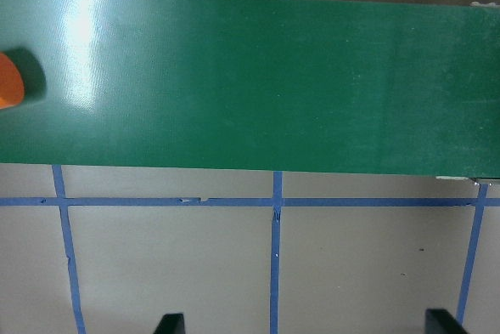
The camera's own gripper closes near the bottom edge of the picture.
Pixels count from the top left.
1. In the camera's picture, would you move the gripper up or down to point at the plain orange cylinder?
up
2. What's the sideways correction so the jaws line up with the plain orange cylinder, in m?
left: 0.233 meters
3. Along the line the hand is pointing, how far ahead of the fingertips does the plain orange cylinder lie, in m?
0.185 meters
